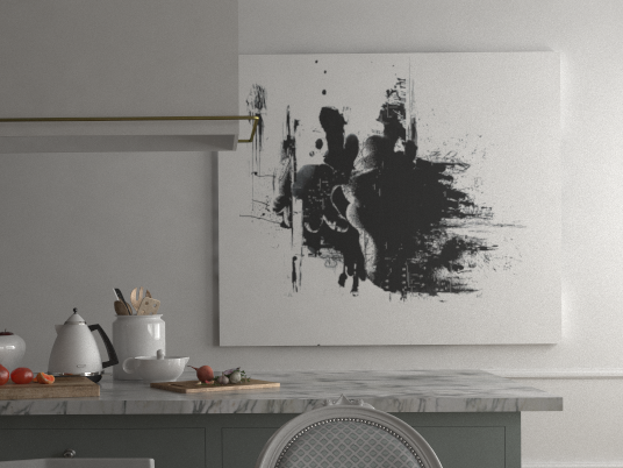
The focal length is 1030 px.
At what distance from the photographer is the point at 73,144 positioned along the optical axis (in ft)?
11.4

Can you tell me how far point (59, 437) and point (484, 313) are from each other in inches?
97.4

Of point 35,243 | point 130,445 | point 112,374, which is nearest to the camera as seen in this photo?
point 130,445

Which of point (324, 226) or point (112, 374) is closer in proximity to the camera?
point (112, 374)

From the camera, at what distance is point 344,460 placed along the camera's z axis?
1.81 m

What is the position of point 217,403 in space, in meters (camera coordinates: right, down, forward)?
(-0.25, 0.45, 2.72)

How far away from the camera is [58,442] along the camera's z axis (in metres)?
2.77

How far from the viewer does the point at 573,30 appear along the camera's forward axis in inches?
193

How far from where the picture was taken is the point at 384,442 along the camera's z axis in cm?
183

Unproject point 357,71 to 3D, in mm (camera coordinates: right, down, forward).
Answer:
(202, -729, 4745)

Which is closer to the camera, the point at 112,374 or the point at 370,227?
the point at 112,374

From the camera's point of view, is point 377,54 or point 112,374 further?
point 377,54

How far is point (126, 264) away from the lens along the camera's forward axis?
4.65 meters

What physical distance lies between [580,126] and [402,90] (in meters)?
0.83

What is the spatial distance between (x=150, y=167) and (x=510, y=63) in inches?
66.6

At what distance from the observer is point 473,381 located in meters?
3.25

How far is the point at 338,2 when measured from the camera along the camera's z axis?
189 inches

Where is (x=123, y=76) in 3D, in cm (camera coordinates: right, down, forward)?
(-57, -48, 311)

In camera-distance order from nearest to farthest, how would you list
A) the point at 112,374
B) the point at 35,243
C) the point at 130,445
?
the point at 130,445, the point at 112,374, the point at 35,243

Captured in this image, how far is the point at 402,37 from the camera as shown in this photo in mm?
4816

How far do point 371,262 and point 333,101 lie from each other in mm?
745

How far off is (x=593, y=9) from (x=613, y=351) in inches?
61.1

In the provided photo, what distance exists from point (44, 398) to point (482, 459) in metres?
1.22
